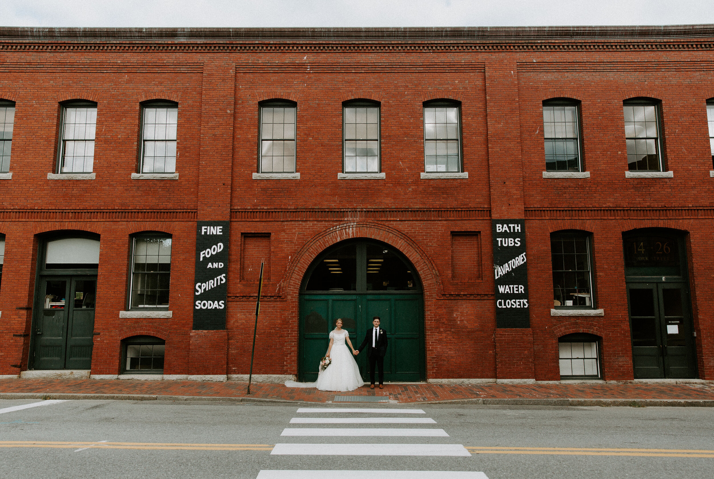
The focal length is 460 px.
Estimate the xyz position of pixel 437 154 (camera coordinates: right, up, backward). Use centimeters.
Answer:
(229, 242, -1305)

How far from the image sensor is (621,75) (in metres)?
13.0

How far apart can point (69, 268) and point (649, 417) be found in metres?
14.3

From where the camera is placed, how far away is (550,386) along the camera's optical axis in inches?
444

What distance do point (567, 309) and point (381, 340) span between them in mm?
5073

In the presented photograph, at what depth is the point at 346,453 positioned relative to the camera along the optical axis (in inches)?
234

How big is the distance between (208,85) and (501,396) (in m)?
11.1

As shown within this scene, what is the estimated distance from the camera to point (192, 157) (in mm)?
12797

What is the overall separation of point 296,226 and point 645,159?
989cm

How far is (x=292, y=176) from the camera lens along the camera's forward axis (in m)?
12.6

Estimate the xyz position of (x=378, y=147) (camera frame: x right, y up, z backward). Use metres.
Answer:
(0.61, 2.61, -13.06)

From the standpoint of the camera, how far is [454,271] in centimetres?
1241

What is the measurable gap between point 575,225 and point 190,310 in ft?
34.5

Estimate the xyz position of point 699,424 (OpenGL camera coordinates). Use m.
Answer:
(5.92, -3.20, -7.98)

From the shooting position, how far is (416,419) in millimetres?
8133

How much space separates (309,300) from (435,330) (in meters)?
3.45

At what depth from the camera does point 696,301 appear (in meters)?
12.2

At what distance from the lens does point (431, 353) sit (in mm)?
11945
